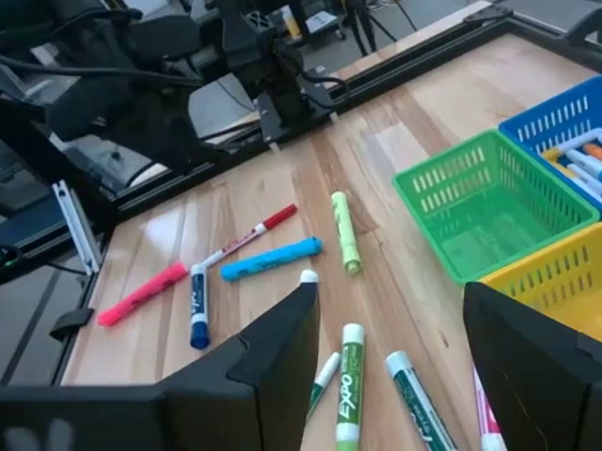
Input: Which lateral side of the green basket at [493, 208], as seen in the photo, are the fingertips on?
(A) left (B) right
Output: (A) left
Input: Straight-line check: does the yellow-green marker at [352, 262] lie within 60 cm of the fingertips?
(A) Yes (B) No
Output: (A) Yes
Input: Which horizontal direction in the frame leads the green basket at [493, 208] to the fatter teal-labelled marker at [349, 407]?
(A) right (B) left
Output: (B) left
Input: Within the camera frame, is the fatter teal-labelled marker at [349, 407] situated up or down from the green basket at [493, 208]?
(A) up (B) down
Output: (B) down
